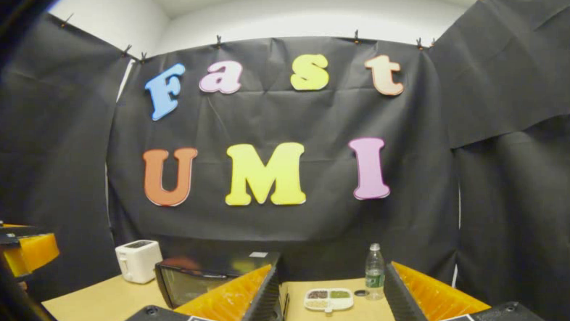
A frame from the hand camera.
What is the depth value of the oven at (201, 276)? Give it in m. ~0.504 m
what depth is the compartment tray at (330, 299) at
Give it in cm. ~61.2 cm
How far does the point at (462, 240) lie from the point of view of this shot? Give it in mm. ~741 mm
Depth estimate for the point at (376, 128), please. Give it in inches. ~38.0 in
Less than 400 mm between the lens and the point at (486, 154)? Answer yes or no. no
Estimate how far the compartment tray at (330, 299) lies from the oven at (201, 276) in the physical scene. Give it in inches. ~16.2 in
